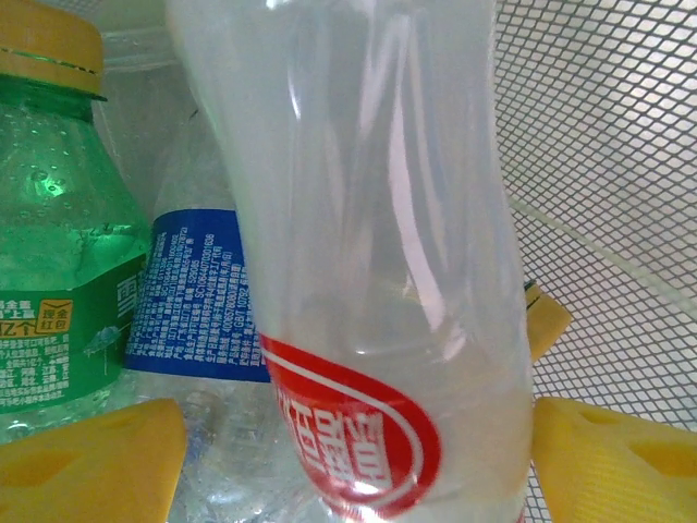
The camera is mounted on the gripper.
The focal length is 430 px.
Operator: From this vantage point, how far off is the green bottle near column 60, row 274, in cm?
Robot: 10.2 cm
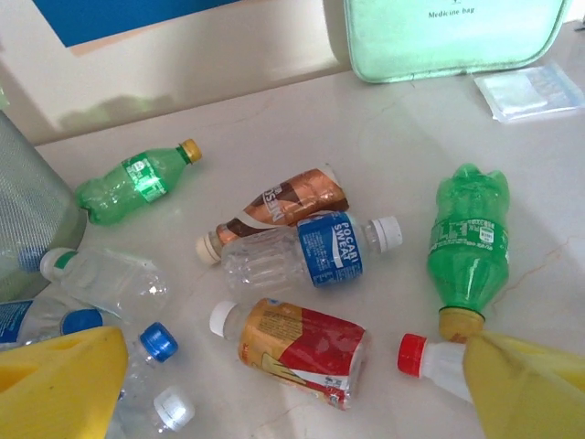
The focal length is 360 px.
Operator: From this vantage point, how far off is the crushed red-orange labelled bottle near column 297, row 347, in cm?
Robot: 25.9 cm
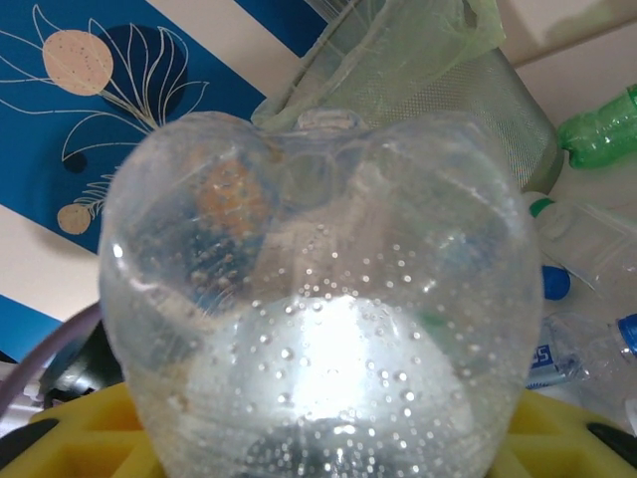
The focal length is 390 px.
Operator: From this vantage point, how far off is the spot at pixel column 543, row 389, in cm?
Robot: 29.5 cm
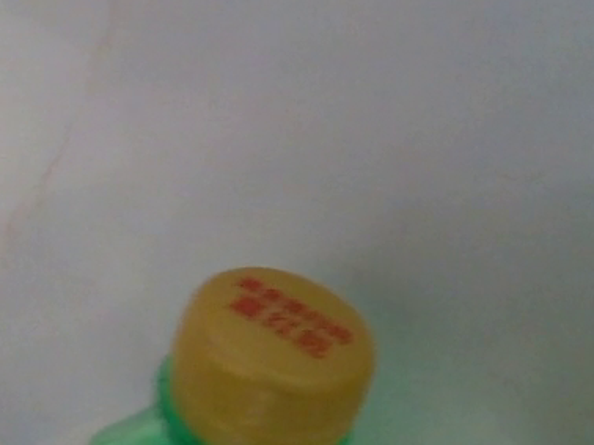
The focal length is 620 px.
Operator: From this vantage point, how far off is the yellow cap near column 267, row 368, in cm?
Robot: 8.2 cm
